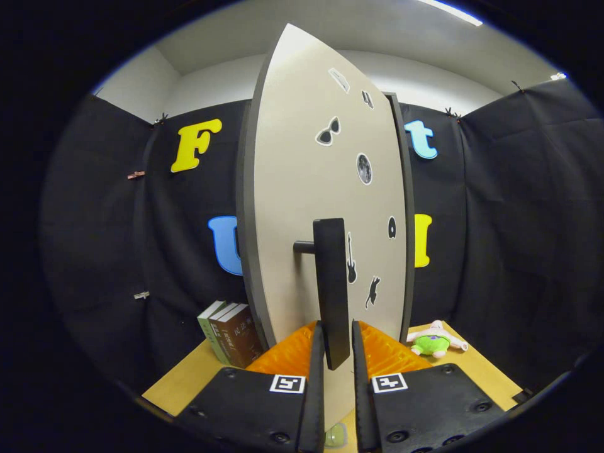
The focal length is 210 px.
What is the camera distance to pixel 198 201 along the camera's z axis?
2.858 ft

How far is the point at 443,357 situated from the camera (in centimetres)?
41.9

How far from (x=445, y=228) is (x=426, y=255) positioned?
0.685 ft

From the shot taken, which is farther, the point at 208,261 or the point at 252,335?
the point at 208,261

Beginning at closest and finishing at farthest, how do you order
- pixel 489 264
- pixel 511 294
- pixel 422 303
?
pixel 511 294 < pixel 489 264 < pixel 422 303

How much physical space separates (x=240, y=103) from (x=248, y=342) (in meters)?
1.205

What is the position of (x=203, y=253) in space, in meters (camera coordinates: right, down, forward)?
(-0.467, 0.138, 0.886)

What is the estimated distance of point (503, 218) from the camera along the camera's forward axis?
2.130 feet

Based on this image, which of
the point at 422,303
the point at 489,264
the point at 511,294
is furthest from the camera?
the point at 422,303

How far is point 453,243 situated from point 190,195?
1.428 meters

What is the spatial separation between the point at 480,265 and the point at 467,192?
50.6 cm

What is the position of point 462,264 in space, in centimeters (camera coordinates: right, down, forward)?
(95.3, 26.1, 95.1)

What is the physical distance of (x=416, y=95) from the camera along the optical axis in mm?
917

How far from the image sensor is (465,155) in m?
0.884

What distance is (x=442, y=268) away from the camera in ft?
3.161

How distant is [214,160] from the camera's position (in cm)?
86.1

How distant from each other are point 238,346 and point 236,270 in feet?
1.280

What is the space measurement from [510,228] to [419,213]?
51.4 cm

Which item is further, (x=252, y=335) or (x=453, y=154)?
(x=453, y=154)

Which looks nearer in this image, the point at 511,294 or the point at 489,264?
the point at 511,294

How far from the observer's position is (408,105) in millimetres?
906

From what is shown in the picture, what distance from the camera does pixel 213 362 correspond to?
0.536 metres

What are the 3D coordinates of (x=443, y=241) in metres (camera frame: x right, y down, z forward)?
(0.783, 0.090, 0.952)
